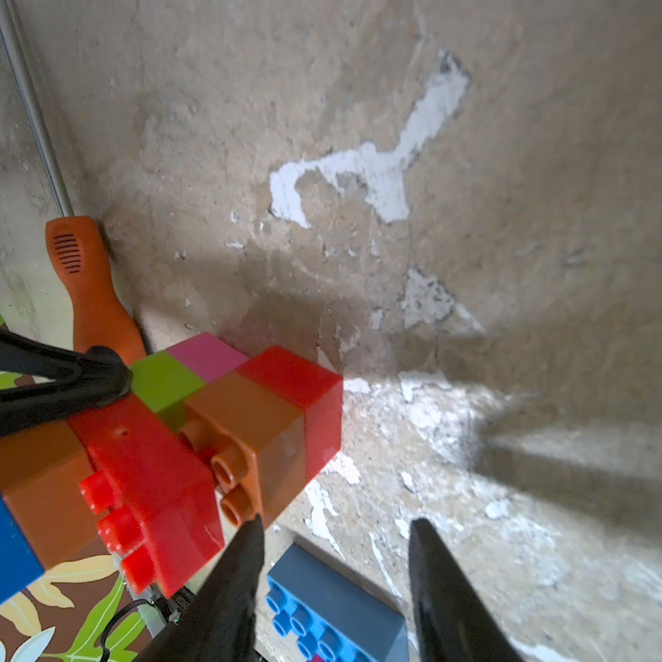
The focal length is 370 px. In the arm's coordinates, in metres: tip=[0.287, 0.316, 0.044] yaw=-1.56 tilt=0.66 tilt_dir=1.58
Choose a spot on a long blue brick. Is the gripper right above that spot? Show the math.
Long blue brick: at (347, 628)
Going straight down, the gripper lands at: (400, 458)
Offset right in the image ≈ -0.009 m
Offset up in the image ≈ -0.081 m
Image right, in the arm's axes = (cos(yaw), sin(yaw)) = (cos(-1.56), sin(-1.56)) = (0.011, -1.000)
Image up, in the arm's axes = (-sin(yaw), cos(yaw)) = (1.000, 0.011)
Move = offset right * image right + offset up * image up = -0.009 * (0.011, -1.000) + (-0.081) * (1.000, 0.011) = (-0.081, 0.008) m
Goal = tip + move = (0.287, 0.316) + (-0.081, 0.008) = (0.206, 0.324) m
Distance to move = sqrt((-0.081)^2 + 0.008^2) = 0.081 m
Lined up (within 0.02 m)? 0.081 >= 0.02, so no
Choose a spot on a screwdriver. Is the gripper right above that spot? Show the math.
Screwdriver: at (104, 325)
Going straight down, the gripper lands at: (400, 458)
Offset right in the image ≈ -0.158 m
Offset up in the image ≈ 0.006 m
Image right, in the arm's axes = (cos(yaw), sin(yaw)) = (cos(-1.56), sin(-1.56)) = (0.011, -1.000)
Image up, in the arm's axes = (-sin(yaw), cos(yaw)) = (1.000, 0.011)
Move = offset right * image right + offset up * image up = -0.158 * (0.011, -1.000) + 0.006 * (1.000, 0.011) = (0.004, 0.158) m
Goal = tip + move = (0.287, 0.316) + (0.004, 0.158) = (0.291, 0.474) m
Distance to move = sqrt(0.004^2 + 0.158^2) = 0.158 m
Lined up (within 0.02 m)? 0.158 >= 0.02, so no
